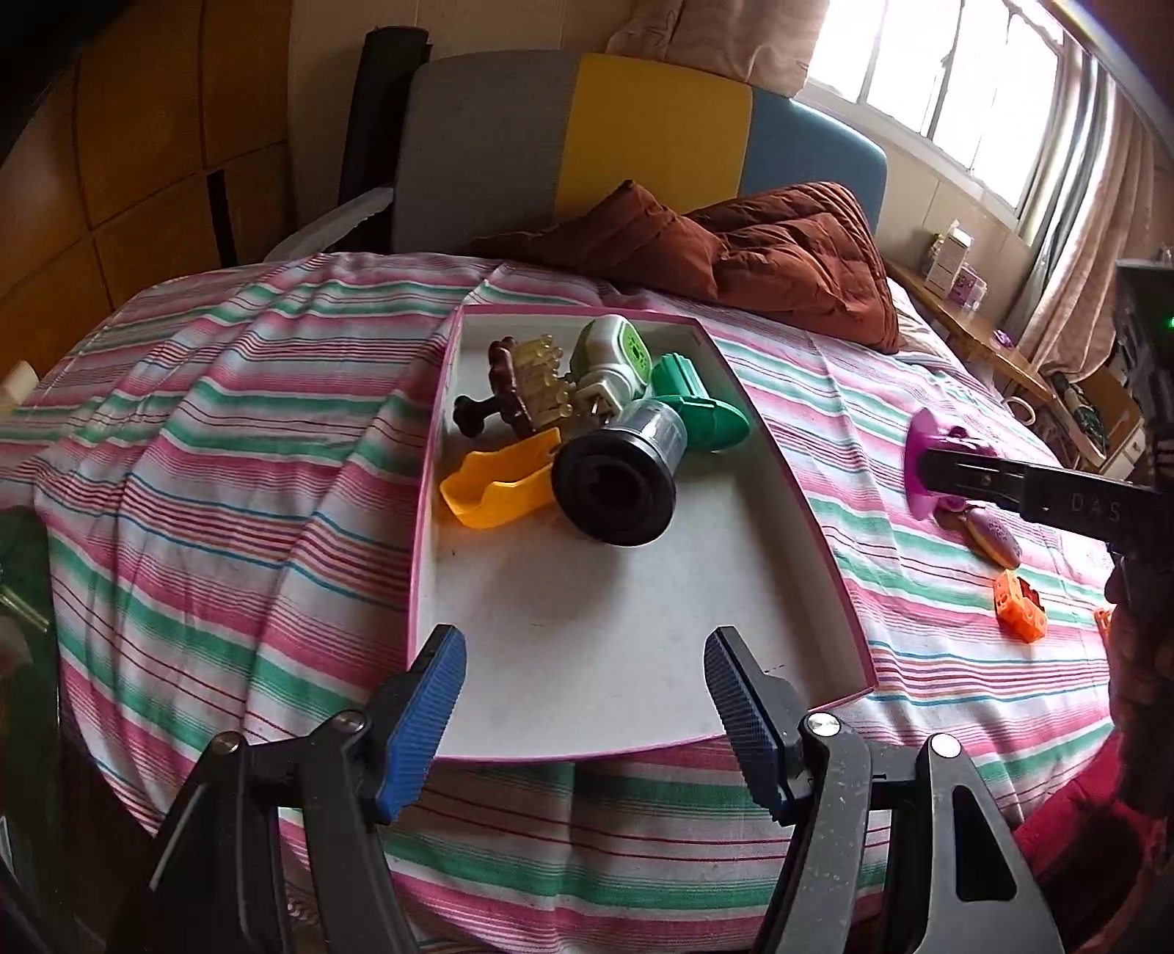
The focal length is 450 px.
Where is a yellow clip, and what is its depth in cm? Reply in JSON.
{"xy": [495, 488], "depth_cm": 19.5}
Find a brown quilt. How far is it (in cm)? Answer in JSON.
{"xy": [792, 253], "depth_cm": 42.6}
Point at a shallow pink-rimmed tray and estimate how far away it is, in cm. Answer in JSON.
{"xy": [585, 637], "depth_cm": 18.8}
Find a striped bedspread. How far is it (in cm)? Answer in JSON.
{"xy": [218, 461], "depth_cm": 22.5}
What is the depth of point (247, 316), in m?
0.34
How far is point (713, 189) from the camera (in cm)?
74.2
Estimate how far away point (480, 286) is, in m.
0.37
